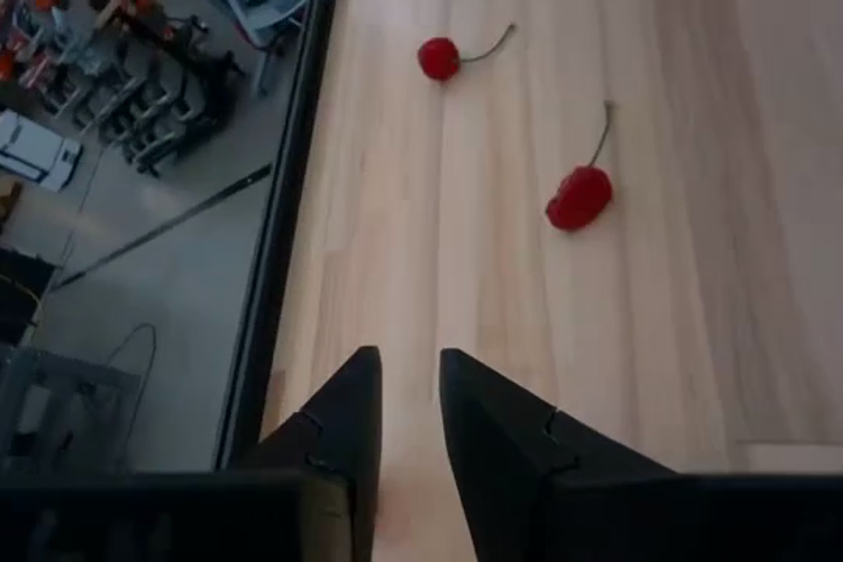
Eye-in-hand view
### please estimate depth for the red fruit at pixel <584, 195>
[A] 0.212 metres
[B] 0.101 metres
[A] 0.212 metres

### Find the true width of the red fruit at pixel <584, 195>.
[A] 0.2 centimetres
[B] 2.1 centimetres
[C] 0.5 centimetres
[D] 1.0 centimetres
[B] 2.1 centimetres

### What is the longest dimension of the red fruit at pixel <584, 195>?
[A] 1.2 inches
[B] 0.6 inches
[A] 1.2 inches

